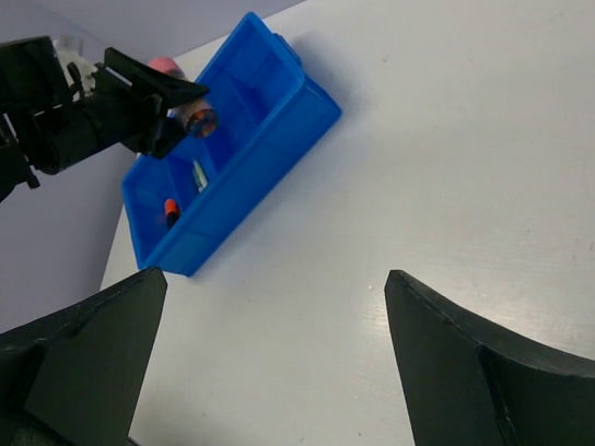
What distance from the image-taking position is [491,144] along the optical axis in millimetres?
399

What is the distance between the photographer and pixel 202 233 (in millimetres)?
589

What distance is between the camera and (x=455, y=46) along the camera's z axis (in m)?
0.45

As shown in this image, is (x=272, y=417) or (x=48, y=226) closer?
(x=272, y=417)

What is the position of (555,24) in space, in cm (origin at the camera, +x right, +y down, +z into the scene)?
(23.5, -18.1, 39.1)

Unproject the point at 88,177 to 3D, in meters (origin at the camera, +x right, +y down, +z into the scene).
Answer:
(-0.425, -0.092, 0.859)

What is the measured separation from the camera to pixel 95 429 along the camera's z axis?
3.86 inches

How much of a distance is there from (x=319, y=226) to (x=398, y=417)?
0.22 metres

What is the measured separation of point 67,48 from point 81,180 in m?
0.44

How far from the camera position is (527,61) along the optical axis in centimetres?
39.8

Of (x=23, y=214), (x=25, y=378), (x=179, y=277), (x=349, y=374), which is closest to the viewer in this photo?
(x=25, y=378)

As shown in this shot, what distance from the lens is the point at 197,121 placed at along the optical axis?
0.53 meters

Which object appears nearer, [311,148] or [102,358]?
[102,358]

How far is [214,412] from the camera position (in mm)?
538

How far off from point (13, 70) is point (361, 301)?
38.3cm

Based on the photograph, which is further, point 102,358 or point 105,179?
point 105,179

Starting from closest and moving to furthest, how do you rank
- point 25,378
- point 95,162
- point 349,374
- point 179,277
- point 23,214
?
1. point 25,378
2. point 349,374
3. point 179,277
4. point 23,214
5. point 95,162

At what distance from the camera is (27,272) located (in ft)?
2.55

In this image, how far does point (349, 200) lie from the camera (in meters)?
0.49

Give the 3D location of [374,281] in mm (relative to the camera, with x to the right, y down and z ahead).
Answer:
(79, 60, 441)

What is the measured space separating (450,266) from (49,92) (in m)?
0.40

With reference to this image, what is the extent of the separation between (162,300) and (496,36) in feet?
1.40

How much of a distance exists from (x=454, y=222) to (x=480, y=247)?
0.114 feet
